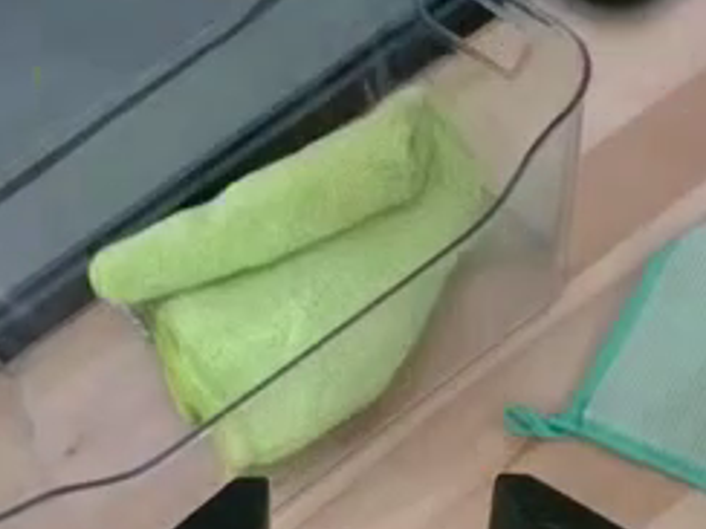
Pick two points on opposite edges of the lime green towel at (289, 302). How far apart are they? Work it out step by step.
Actual size ≈ 14.7 cm
Endpoints: (166, 368), (483, 200)
Apparent size = √((483 − 166)² + (368 − 200)²) = 359 px
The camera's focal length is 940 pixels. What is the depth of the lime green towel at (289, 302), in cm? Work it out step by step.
Distance from the camera = focal length × actual size / apparent size = 940 × 14.7 / 359 = 38.5 cm
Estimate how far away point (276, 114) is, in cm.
44.9
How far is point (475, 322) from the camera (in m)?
0.360
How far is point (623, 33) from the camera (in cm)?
43.6
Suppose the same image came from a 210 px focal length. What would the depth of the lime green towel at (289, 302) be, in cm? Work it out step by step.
Distance from the camera = focal length × actual size / apparent size = 210 × 14.7 / 359 = 8.6 cm
